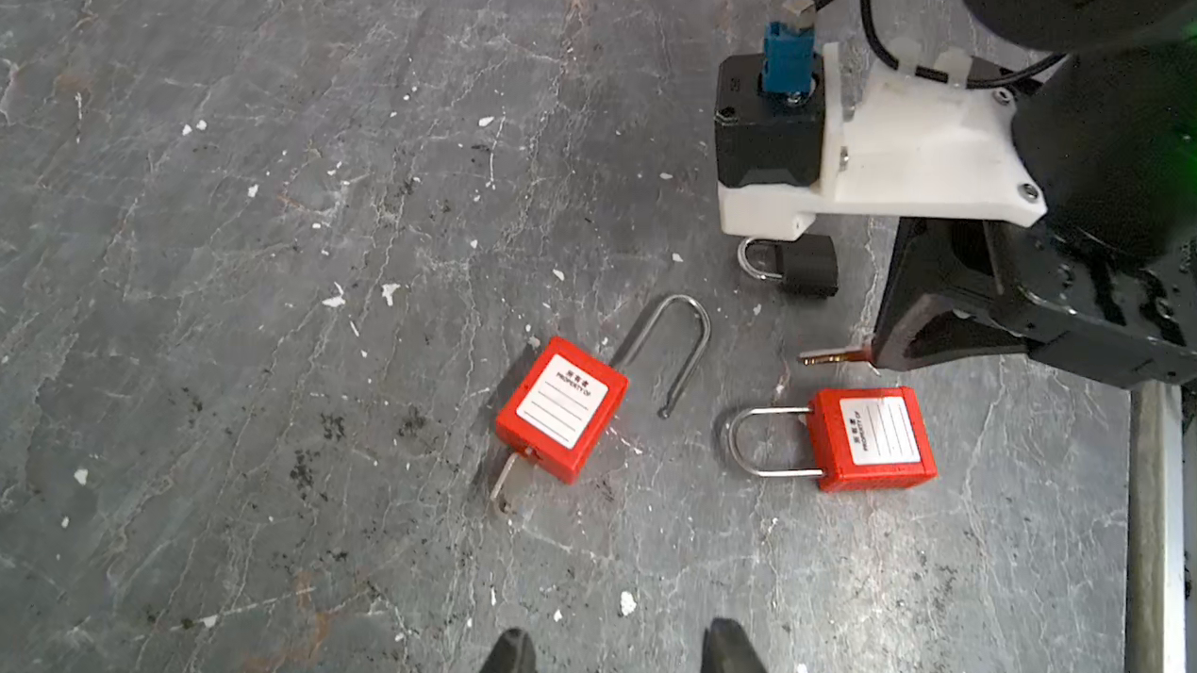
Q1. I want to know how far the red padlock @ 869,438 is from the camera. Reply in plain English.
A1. Depth: 0.271 metres.

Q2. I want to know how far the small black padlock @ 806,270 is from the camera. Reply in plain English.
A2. Depth: 0.320 metres.

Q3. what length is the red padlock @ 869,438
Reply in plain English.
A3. close to 0.085 metres

